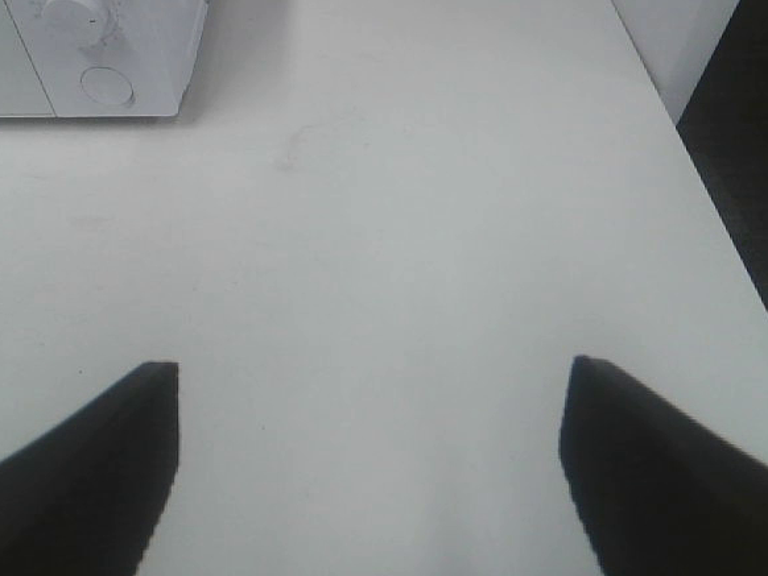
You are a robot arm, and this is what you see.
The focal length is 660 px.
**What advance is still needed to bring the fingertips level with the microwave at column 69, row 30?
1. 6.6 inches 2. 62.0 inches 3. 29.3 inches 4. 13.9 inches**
4. 13.9 inches

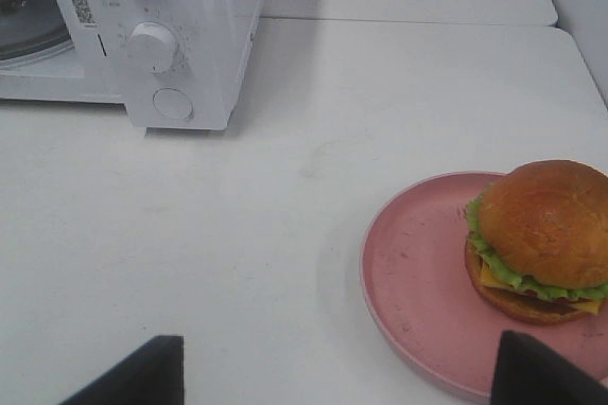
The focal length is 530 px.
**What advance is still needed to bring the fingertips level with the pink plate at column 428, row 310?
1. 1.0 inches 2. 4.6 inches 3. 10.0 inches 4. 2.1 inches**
3. 10.0 inches

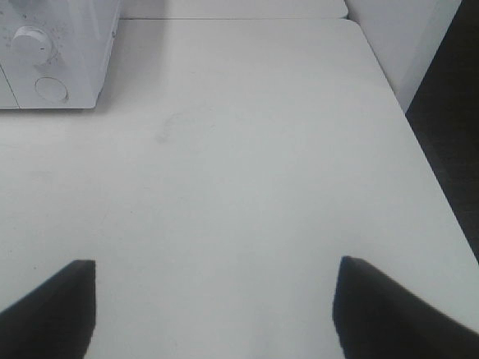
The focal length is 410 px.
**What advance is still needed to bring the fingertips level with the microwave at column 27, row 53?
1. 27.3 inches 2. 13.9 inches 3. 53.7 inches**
2. 13.9 inches

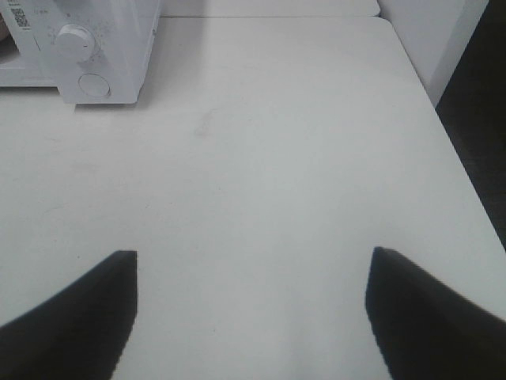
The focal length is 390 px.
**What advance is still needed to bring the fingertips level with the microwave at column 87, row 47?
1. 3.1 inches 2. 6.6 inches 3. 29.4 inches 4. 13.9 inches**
4. 13.9 inches

